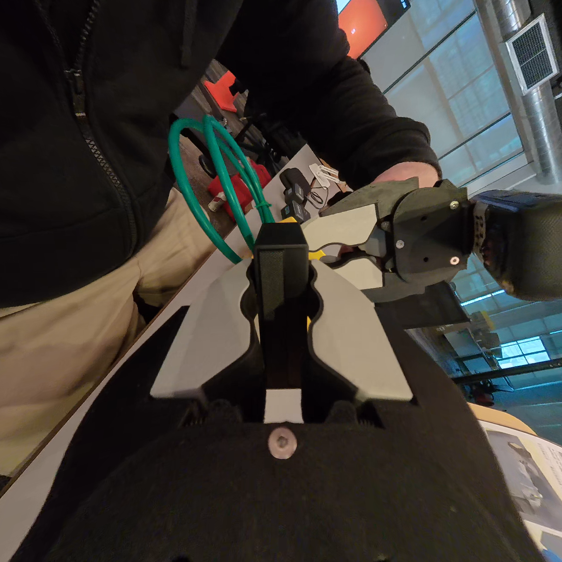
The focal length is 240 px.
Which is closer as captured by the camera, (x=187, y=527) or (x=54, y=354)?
(x=187, y=527)

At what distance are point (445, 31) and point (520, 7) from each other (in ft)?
2.959

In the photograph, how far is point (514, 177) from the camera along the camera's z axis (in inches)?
159.43

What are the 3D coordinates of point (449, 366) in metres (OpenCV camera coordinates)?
(3.497, 1.772, 4.895)

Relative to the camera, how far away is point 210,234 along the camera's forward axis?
142 millimetres

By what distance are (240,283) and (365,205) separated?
119 mm

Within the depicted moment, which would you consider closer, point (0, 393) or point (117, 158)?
point (117, 158)

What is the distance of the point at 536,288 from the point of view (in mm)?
100

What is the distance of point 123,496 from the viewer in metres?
0.042

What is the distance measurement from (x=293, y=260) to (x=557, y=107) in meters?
5.527

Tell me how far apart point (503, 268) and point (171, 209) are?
45.6cm

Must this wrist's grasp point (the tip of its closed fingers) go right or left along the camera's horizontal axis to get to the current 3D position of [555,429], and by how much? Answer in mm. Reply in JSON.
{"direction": "right", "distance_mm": 4244}

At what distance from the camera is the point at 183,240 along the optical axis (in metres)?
0.446

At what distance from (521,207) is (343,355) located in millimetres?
102

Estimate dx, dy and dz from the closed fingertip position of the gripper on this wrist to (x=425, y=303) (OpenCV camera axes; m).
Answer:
(0.841, 0.140, 1.227)

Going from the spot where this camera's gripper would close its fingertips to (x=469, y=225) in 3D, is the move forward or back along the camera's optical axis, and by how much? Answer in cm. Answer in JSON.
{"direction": "forward", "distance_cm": 2.4}

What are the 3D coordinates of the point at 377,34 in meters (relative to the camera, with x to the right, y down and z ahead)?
(1.067, -2.720, 2.601)

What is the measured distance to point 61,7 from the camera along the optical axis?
12.9cm

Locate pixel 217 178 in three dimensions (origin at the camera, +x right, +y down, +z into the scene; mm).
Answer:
(-441, -703, 1626)

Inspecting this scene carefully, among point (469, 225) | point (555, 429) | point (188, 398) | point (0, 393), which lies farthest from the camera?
point (555, 429)

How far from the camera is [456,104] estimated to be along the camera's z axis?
152.38 inches

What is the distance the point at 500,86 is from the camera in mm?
3626

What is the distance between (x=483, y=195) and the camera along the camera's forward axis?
0.514 ft

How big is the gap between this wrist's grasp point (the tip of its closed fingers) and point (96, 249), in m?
0.213

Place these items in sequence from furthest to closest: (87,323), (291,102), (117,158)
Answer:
1. (291,102)
2. (87,323)
3. (117,158)

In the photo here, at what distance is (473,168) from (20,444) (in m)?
6.030

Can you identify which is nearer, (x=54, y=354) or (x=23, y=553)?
(x=23, y=553)
